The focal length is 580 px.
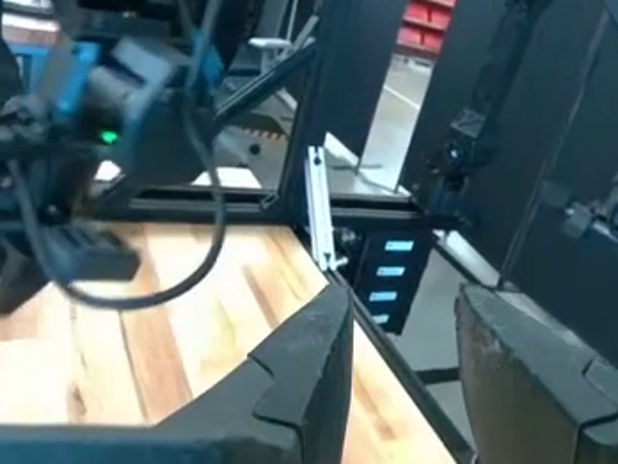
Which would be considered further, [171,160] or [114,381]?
[114,381]

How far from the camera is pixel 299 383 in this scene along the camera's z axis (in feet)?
0.223

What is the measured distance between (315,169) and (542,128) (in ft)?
6.265

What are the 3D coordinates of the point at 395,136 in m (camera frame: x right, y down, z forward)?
(0.537, -0.594, 3.519)

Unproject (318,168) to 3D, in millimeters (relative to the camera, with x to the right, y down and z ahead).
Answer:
(13, -79, 709)

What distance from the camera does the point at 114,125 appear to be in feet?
1.105

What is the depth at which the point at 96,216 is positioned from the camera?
0.667 m

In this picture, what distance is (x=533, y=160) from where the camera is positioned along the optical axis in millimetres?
2357

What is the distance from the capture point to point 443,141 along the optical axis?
0.818 m

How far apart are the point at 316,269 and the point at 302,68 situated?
23.4cm

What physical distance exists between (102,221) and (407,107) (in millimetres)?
3176

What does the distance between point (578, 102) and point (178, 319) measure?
2.083 meters

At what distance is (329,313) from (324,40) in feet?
1.979

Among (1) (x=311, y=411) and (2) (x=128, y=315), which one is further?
(2) (x=128, y=315)

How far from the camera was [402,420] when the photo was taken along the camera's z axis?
1.580ft

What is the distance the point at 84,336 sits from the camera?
49.4 centimetres

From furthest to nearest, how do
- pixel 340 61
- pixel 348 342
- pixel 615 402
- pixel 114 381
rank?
pixel 340 61
pixel 114 381
pixel 348 342
pixel 615 402

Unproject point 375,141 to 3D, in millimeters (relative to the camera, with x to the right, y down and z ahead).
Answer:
(417, -562, 3534)

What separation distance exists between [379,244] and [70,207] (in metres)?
0.486

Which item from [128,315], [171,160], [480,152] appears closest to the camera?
[171,160]

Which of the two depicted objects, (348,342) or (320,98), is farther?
(320,98)

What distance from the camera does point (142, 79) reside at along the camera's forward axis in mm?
330

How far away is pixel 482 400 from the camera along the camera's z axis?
0.287 ft
